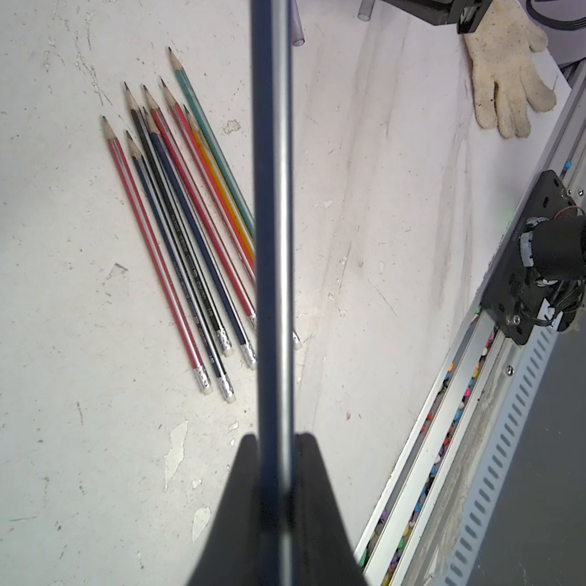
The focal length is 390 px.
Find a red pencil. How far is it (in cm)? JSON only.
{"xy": [110, 135], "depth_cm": 25.3}
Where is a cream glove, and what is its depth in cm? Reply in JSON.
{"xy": [509, 85], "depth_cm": 44.5}
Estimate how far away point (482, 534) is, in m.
0.365
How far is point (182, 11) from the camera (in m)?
0.287
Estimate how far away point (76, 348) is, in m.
0.234
